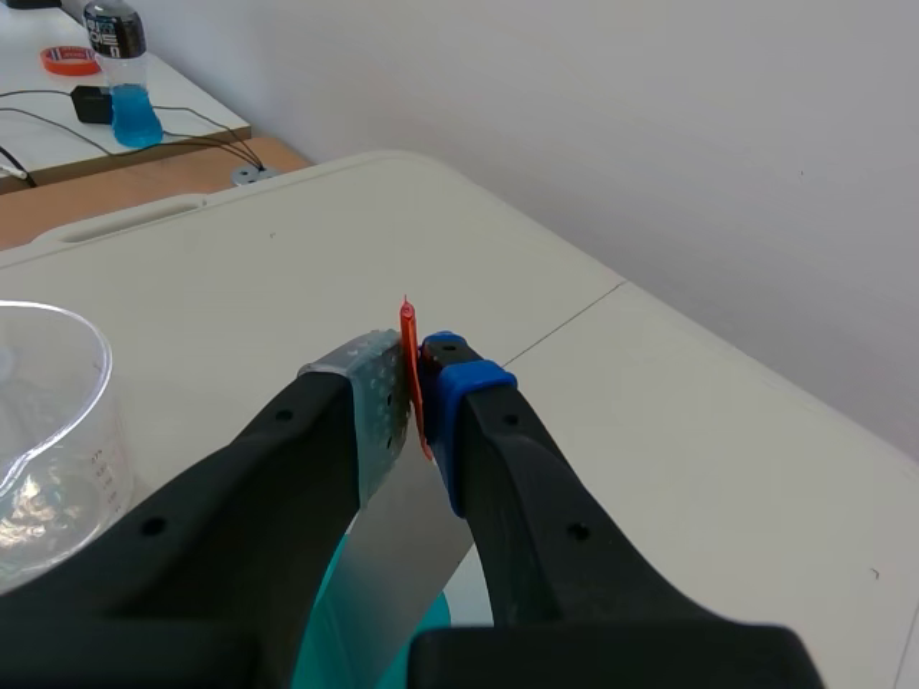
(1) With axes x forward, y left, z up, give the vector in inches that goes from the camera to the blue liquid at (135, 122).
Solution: (33.6, 20.1, 13.2)
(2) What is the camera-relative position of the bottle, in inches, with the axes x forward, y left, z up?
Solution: (29.2, 18.7, 16.8)
